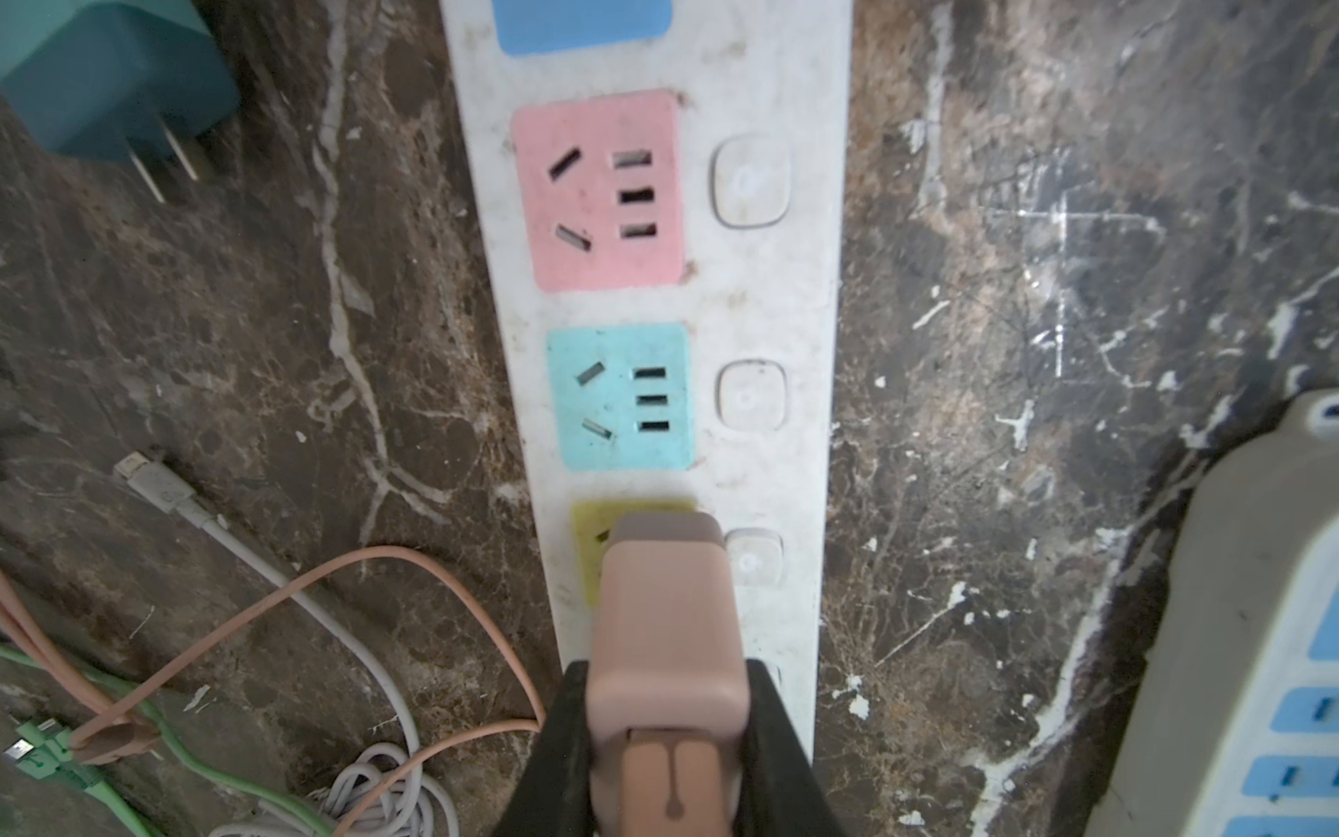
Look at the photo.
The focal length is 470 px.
On the screen, to get to the teal socket located at [618, 395], which vertical direction does the pink plug need to take?
Options: up | down
up
camera frame: the location of the teal socket located at [618, 395] relative to the yellow socket located at [588, 539], as left/right, up/down, forward/back distances?
Options: right 1cm, then down 4cm, then back 2cm | right 1cm, then up 4cm, then back 2cm
right 1cm, then up 4cm, then back 2cm
quick depth q: does the pink plug need to go farther from the cam or closer to the cam to get to the yellow socket located at [588, 539]?
Options: farther | closer
farther
In the robot's view, is the teal socket located at [618, 395] narrower than 6cm?
Options: Yes | No
Yes
